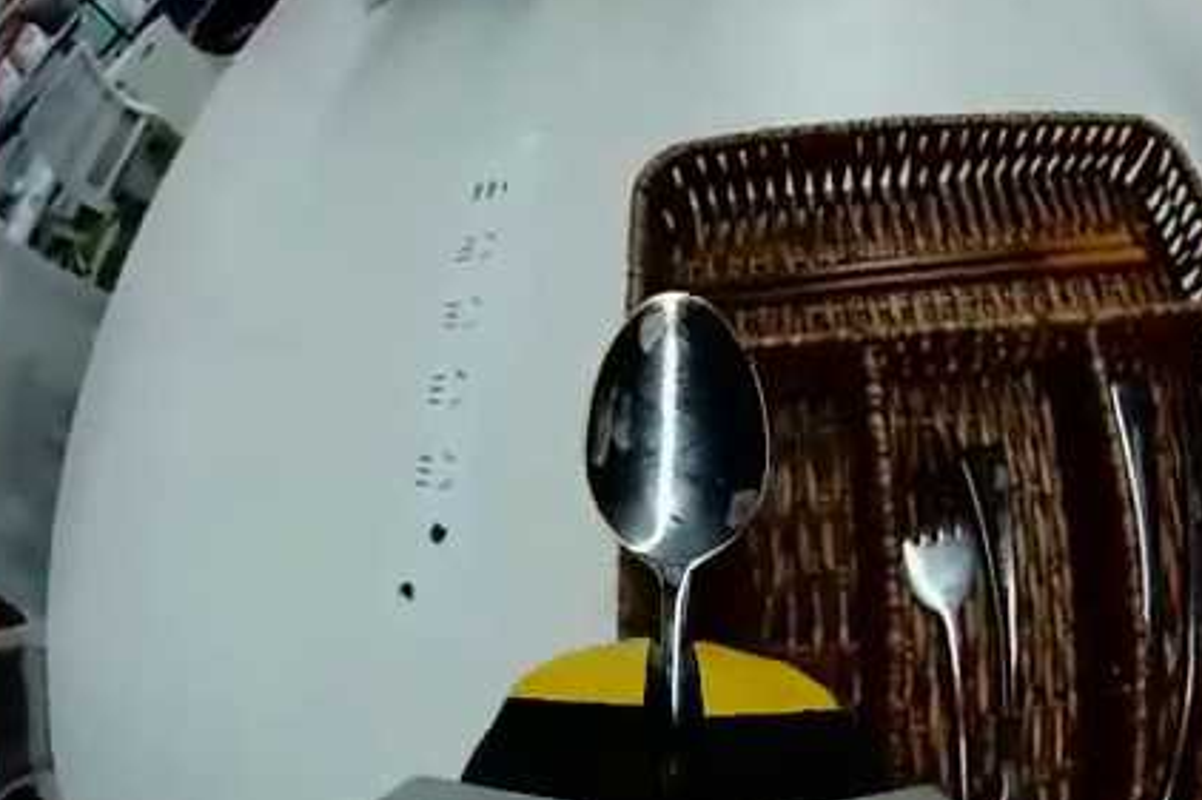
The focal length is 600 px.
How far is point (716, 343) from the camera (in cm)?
12.7
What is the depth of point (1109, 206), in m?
0.232
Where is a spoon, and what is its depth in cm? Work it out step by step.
Location: (679, 431)
Opposite edges: (599, 509), (756, 509)
Span in pixels = 756 - 599 = 157 px
Actual span: about 3.2 cm
Depth = focal length * actual span / span in pixels = 600 * 3.2 / 157 = 12.2 cm
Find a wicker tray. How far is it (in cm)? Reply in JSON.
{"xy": [932, 283], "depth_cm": 23.7}
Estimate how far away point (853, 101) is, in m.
0.301
